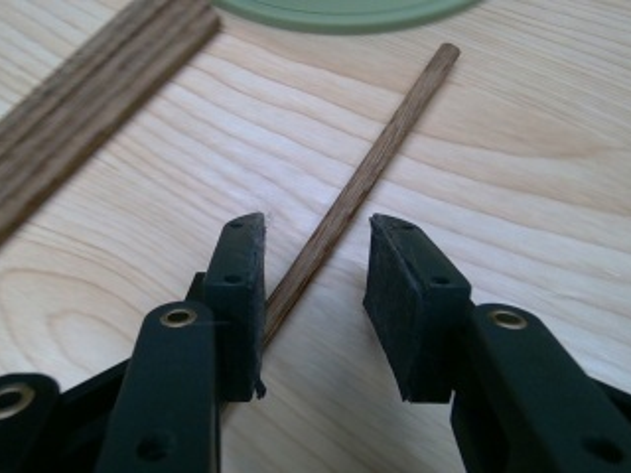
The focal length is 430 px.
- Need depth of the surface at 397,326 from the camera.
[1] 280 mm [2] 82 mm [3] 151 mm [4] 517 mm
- [2] 82 mm
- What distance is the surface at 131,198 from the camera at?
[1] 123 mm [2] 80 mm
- [1] 123 mm
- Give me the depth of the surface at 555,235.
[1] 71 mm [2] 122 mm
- [2] 122 mm
